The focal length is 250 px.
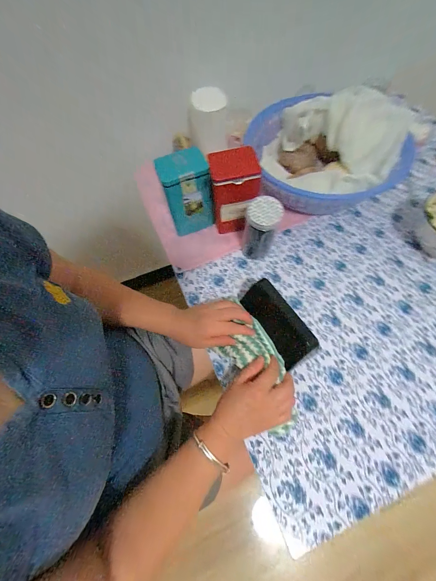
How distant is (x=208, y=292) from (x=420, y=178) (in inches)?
22.20

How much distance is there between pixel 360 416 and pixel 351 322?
14.8cm

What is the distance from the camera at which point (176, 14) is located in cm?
37.4

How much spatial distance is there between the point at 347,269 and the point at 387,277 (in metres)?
0.072

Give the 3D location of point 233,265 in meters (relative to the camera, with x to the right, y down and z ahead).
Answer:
(0.032, -0.051, 0.489)

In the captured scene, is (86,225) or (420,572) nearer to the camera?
(86,225)

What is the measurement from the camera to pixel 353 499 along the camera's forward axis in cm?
32.5

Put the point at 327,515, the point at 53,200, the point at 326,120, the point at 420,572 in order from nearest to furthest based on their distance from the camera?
the point at 327,515 → the point at 326,120 → the point at 53,200 → the point at 420,572

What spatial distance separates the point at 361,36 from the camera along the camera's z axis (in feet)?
1.491

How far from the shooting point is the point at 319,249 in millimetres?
498

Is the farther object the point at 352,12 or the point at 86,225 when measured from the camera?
the point at 86,225

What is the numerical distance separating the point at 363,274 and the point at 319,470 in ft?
1.103

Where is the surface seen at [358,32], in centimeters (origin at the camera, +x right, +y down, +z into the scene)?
(24.7, -45.5, 43.2)

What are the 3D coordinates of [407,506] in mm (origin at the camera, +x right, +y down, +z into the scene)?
(692, 789, 896)

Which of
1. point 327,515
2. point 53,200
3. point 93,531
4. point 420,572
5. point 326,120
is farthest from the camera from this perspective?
point 420,572

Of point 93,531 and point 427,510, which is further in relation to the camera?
point 427,510

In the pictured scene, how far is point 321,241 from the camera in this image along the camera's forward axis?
50.5 cm

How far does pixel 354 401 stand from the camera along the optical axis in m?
0.374

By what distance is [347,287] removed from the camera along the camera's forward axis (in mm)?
455

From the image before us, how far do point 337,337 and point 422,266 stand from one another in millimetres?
231

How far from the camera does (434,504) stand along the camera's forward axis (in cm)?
89.2

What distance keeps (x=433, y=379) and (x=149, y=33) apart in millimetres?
726

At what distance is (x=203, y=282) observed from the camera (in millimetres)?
477
